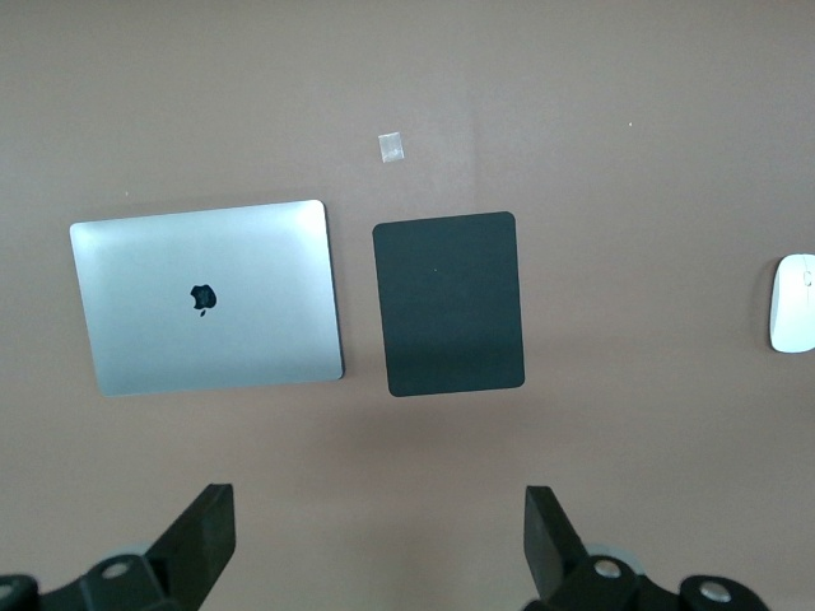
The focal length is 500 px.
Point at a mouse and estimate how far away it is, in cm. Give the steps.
Position in the image: (793, 289)
Opposite edges: (792, 255), (792, 351)
Span in pixels = 351 - 255 = 96 px
Physical span ≈ 11.2 cm
Distance = focal length · physical span / span in pixels = 500 · 11.2 / 96 = 58.3 cm
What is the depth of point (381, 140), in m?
0.55
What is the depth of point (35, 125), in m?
0.56
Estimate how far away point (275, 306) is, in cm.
58.0
